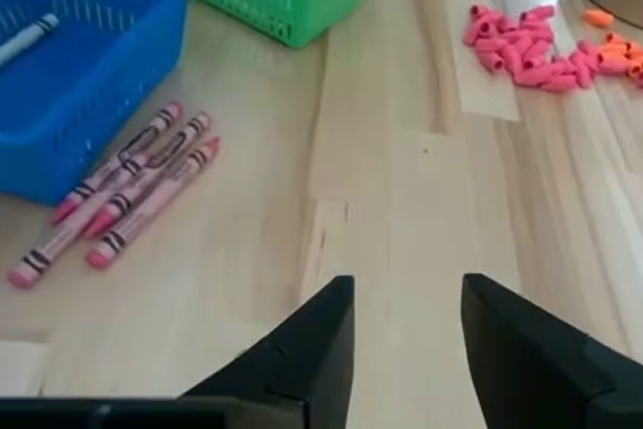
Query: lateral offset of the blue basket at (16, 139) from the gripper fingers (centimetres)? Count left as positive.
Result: 14
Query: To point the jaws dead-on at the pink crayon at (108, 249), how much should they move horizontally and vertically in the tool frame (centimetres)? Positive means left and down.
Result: 12, 4
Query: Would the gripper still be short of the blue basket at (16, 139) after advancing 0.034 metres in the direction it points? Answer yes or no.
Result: Yes.
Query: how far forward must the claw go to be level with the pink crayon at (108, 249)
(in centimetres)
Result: 10
